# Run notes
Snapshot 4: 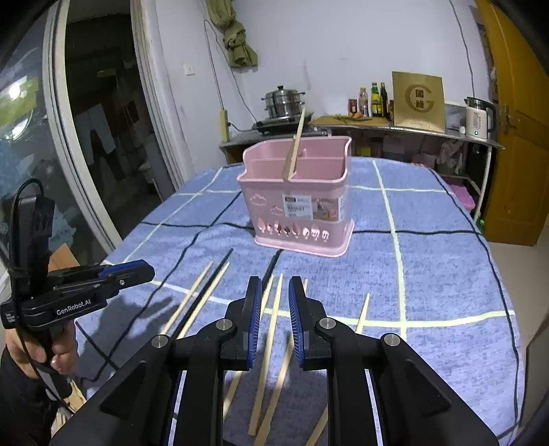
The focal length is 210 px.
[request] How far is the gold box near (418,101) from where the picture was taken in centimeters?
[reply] About 72.2 centimetres
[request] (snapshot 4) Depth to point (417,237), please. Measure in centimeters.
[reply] About 26.3 centimetres
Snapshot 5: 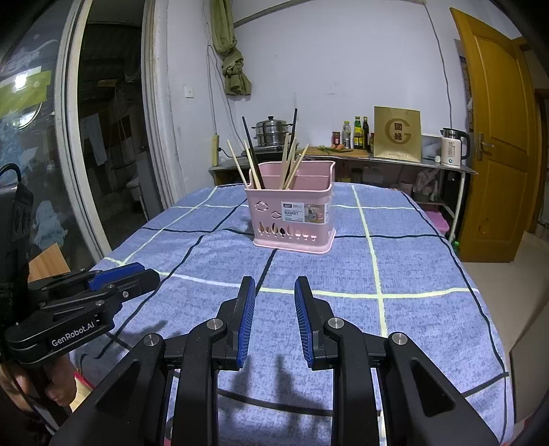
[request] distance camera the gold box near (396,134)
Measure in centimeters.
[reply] About 95.9 centimetres
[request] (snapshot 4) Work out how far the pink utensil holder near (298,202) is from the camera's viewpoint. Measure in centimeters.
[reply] About 25.6 centimetres
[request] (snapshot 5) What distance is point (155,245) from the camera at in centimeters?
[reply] About 43.2 centimetres
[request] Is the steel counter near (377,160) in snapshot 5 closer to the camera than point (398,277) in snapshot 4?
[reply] Nope
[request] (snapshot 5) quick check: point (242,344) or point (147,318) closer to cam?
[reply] Point (242,344)
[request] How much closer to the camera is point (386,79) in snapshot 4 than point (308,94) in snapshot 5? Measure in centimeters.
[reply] 39.2 centimetres
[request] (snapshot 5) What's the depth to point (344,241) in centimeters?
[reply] About 37.3 centimetres
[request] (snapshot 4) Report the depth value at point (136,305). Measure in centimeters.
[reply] About 26.3 centimetres
